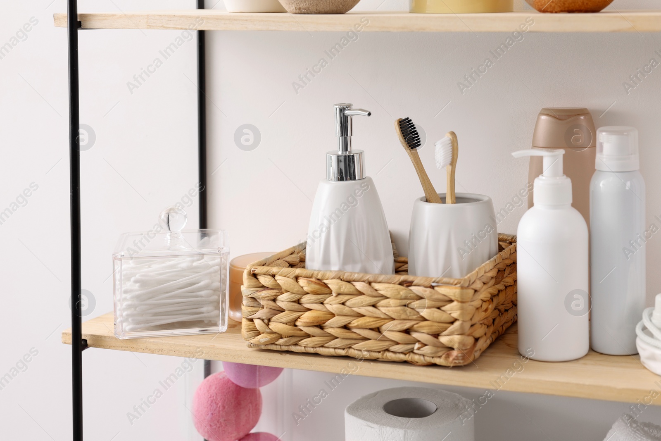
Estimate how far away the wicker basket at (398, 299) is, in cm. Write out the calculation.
Opposite edges: (240, 308), (516, 296)
True size ~ 25.0 cm
Apparent size = sqrt((516 - 240)**2 + (308 - 296)**2) = 276 px
Focal length ~ 1680 px
Distance = focal length * true size / apparent size = 1680 * 25.0 / 276 = 152.2 cm
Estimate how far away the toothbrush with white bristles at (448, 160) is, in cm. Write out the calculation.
Opposite edges: (447, 132), (447, 203)
True size ~ 6.6 cm
Apparent size = 203 - 132 = 71 px
Distance = focal length * true size / apparent size = 1680 * 6.6 / 71 = 156.2 cm
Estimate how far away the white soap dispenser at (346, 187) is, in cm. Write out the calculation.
Opposite edges: (350, 103), (340, 271)
True size ~ 15.7 cm
Apparent size = sqrt((350 - 340)**2 + (271 - 103)**2) = 168 px
Distance = focal length * true size / apparent size = 1680 * 15.7 / 168 = 157.0 cm
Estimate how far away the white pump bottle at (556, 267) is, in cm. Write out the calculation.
Opposite edges: (549, 149), (555, 361)
True size ~ 19.0 cm
Apparent size = sqrt((555 - 549)**2 + (361 - 149)**2) = 212 px
Distance = focal length * true size / apparent size = 1680 * 19.0 / 212 = 150.6 cm
